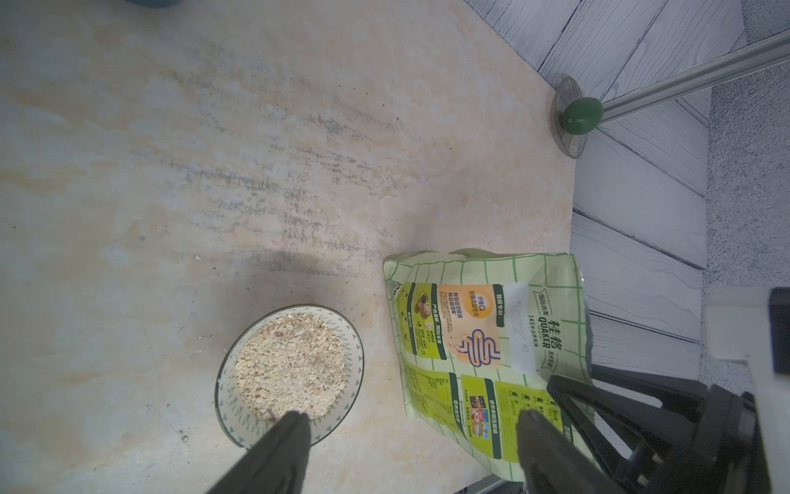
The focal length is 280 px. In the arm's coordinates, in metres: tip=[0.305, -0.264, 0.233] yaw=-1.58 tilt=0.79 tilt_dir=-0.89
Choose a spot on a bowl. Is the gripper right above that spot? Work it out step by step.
Bowl: at (245, 427)
Spot straight below the gripper: (277, 326)
Error right in the picture ~ -0.023 m
Error up in the picture ~ -0.070 m
Picture right, in the arm's axes = (cos(yaw), sin(yaw)) = (cos(-1.58), sin(-1.58)) = (-0.009, -1.000)
Picture up, in the arm's axes = (-sin(yaw), cos(yaw)) = (1.000, -0.009)
Move = error right * picture right + error up * picture up = -0.023 * (-0.009, -1.000) + (-0.070) * (1.000, -0.009) = (-0.070, 0.024) m
Goal = tip + move = (0.305, -0.264) + (-0.070, 0.024) = (0.235, -0.240) m
Length of the move = sqrt((-0.070)**2 + 0.024**2) = 0.074 m
Lined up (within 0.02 m)? 0.074 >= 0.02, so no
